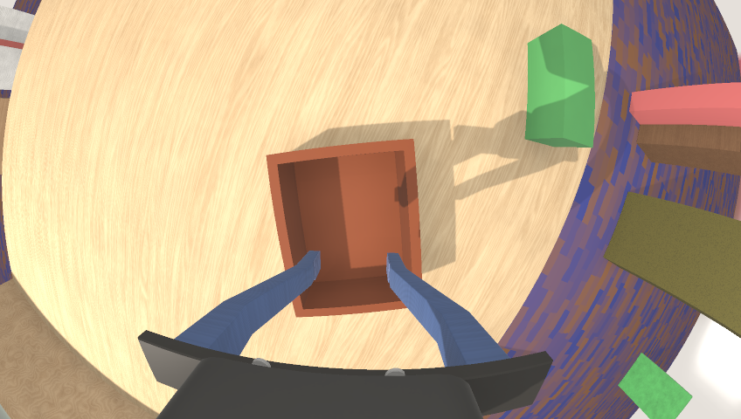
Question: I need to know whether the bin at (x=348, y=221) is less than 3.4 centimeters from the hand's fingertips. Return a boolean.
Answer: false

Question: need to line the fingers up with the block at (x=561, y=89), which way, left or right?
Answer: right

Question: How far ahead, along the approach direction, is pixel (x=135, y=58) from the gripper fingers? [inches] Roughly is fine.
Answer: 3 inches

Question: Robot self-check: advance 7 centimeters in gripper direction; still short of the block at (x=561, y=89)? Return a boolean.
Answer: false

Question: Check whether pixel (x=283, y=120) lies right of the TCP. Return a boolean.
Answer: false

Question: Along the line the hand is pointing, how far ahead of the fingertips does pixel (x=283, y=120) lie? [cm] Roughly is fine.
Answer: 8 centimeters

